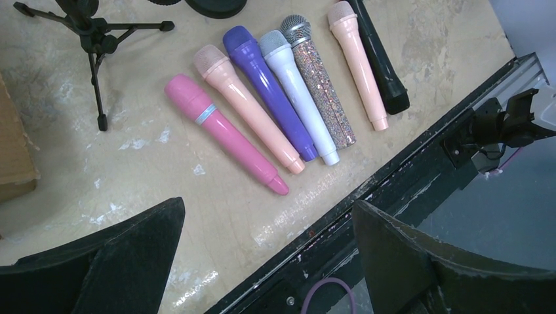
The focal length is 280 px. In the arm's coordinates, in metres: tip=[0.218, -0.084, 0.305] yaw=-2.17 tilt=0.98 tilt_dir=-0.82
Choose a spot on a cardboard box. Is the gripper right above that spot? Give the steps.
Cardboard box: pixel (18, 173)
Going straight down, the gripper lands at: (215, 194)
Offset right in the picture ≈ -0.200 m
Offset up in the picture ≈ 0.023 m
Picture right, in the arm's axes = (cos(yaw), sin(yaw)) = (cos(-2.17), sin(-2.17)) = (-0.564, -0.826)
Picture up, in the arm's axes = (-sin(yaw), cos(yaw)) = (0.826, -0.564)
Move = offset right · picture right + offset up · picture up = -0.200 · (-0.564, -0.826) + 0.023 · (0.826, -0.564) = (0.132, 0.152) m
Goal = tip + move = (0.218, -0.084) + (0.132, 0.152) = (0.350, 0.068) m
Length of the move = √(0.132² + 0.152²) = 0.201 m
Lined up (within 0.02 m)? 0.201 ≥ 0.02, so no
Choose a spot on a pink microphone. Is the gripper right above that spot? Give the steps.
Pink microphone: pixel (184, 91)
Going straight down, the gripper lands at: (215, 194)
Offset right in the picture ≈ -0.049 m
Offset up in the picture ≈ 0.139 m
Picture right, in the arm's axes = (cos(yaw), sin(yaw)) = (cos(-2.17), sin(-2.17)) = (-0.564, -0.826)
Picture up, in the arm's axes = (-sin(yaw), cos(yaw)) = (0.826, -0.564)
Move = offset right · picture right + offset up · picture up = -0.049 · (-0.564, -0.826) + 0.139 · (0.826, -0.564) = (0.142, -0.038) m
Goal = tip + move = (0.218, -0.084) + (0.142, -0.038) = (0.360, -0.122) m
Length of the move = √(0.142² + (-0.038)²) = 0.147 m
Lined up (within 0.02 m)? 0.147 ≥ 0.02, so no
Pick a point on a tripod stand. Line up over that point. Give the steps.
Tripod stand: pixel (99, 44)
Going straight down, the gripper lands at: (215, 194)
Offset right in the picture ≈ -0.145 m
Offset up in the picture ≈ 0.176 m
Picture right, in the arm's axes = (cos(yaw), sin(yaw)) = (cos(-2.17), sin(-2.17)) = (-0.564, -0.826)
Picture up, in the arm's axes = (-sin(yaw), cos(yaw)) = (0.826, -0.564)
Move = offset right · picture right + offset up · picture up = -0.145 · (-0.564, -0.826) + 0.176 · (0.826, -0.564) = (0.227, 0.021) m
Goal = tip + move = (0.218, -0.084) + (0.227, 0.021) = (0.445, -0.063) m
Length of the move = √(0.227² + 0.021²) = 0.228 m
Lined up before moving (within 0.02 m)? 0.228 ≥ 0.02, so no
